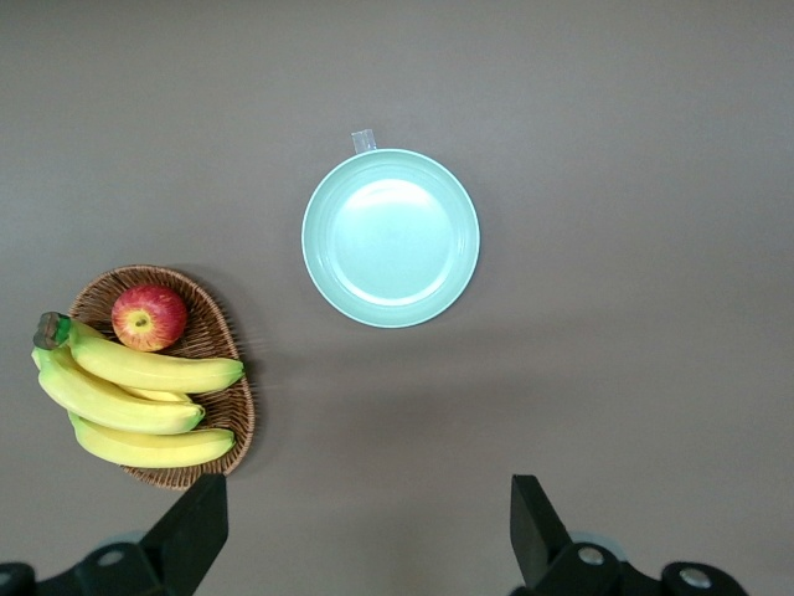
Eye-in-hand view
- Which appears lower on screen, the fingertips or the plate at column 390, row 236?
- the fingertips
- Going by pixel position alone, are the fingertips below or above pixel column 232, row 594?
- above
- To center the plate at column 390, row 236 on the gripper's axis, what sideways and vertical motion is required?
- left by 0.003 meters, up by 0.104 meters
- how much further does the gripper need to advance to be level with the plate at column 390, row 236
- 0.399 meters
